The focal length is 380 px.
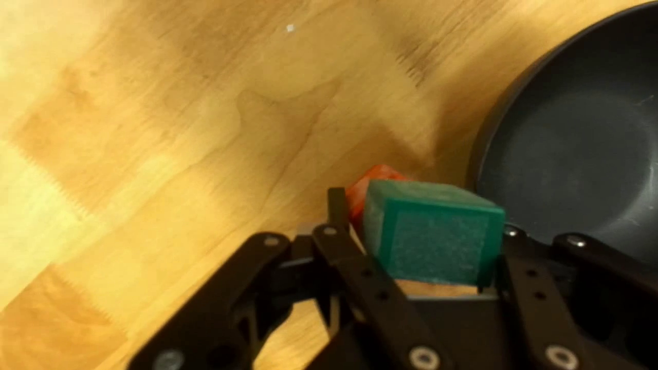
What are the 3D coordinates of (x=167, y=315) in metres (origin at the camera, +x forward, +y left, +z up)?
(0.264, 0.114, -0.090)

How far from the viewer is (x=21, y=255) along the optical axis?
25.7 cm

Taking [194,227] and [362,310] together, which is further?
[194,227]

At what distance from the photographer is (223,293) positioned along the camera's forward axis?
0.308ft

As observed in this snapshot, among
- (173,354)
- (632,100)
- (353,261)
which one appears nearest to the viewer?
(173,354)

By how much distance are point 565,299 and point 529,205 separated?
13.5 centimetres

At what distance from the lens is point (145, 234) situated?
0.252 m

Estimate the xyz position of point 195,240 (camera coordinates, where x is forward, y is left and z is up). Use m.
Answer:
(0.251, 0.090, -0.036)

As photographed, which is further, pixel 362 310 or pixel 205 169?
pixel 205 169

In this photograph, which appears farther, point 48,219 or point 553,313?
point 48,219

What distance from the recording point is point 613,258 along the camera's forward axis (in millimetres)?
110

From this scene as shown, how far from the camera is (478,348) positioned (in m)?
0.080

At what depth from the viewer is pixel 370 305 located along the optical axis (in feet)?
0.272

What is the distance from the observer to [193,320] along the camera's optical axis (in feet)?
0.280

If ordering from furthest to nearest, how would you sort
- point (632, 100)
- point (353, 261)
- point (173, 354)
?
point (632, 100) → point (353, 261) → point (173, 354)

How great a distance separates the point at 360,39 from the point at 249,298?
0.570 ft

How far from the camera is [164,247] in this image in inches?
9.97

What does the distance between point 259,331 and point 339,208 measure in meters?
0.055

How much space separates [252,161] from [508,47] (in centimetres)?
16.7

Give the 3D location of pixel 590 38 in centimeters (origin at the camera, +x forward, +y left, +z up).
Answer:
(18.0, -12.4, 7.0)

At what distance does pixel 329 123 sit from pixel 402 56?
5.8cm

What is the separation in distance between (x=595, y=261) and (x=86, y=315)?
0.302 m

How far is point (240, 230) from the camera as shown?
0.248 metres
